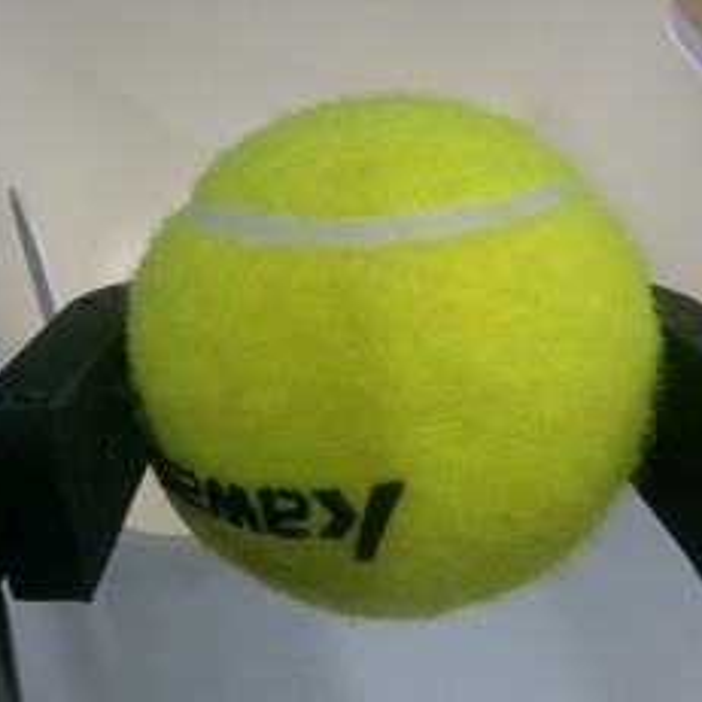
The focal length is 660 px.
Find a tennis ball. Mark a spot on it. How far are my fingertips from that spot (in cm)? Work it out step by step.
Where the fingertips would meet: pixel (379, 375), depth: about 11.2 cm
Tennis ball: pixel (393, 329), depth: about 6.4 cm
Ahead = object depth - fingertip depth = 6.4 - 11.2 = -4.8 cm
Right of the fingertips: about -0.2 cm
Down from the fingertips: about -0.7 cm
Distance = sqrt(ahead^2 + right^2 + down^2) = sqrt((-4.8)^2 + (-0.2)^2 + (-0.7)^2) = 4.9 cm
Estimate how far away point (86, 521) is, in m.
0.076
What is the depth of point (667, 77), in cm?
26.6
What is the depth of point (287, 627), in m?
0.251
